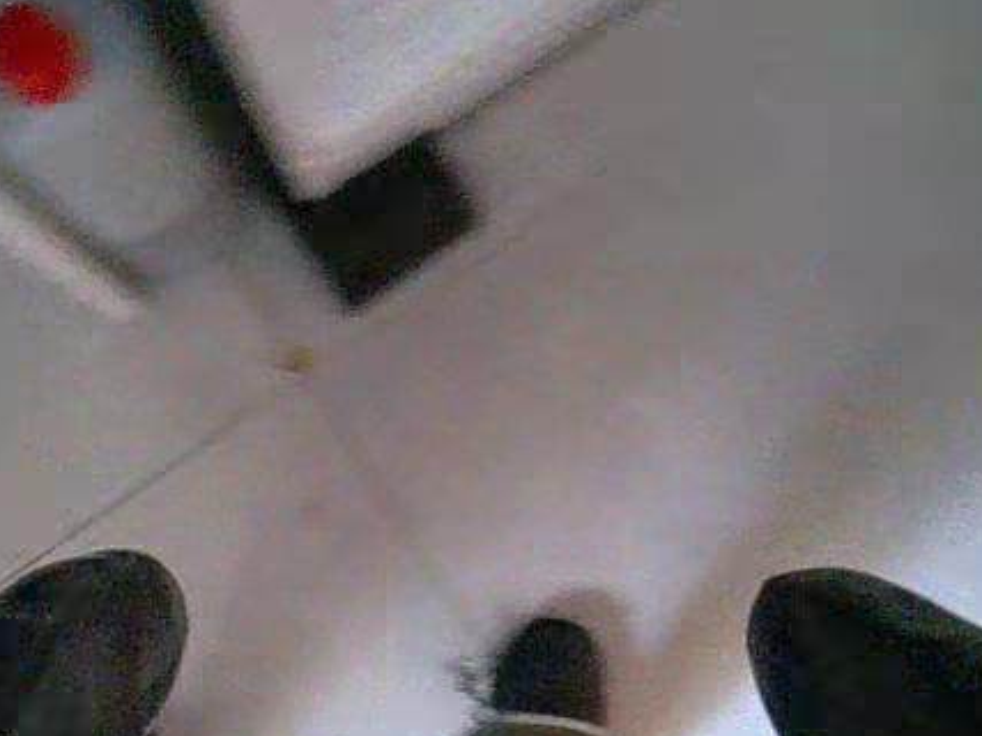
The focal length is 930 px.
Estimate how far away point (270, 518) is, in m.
0.638
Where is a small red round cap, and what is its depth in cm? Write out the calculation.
Position in the image: (31, 51)
Opposite edges: (5, 92), (59, 20)
Size in pixels = sqrt((59 - 5)^2 + (92 - 20)^2) = 90 px
Actual size: about 4.0 cm
Distance = focal length * actual size / size in pixels = 930 * 4.0 / 90 = 41.3 cm
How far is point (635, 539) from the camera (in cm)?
60.8
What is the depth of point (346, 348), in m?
0.638
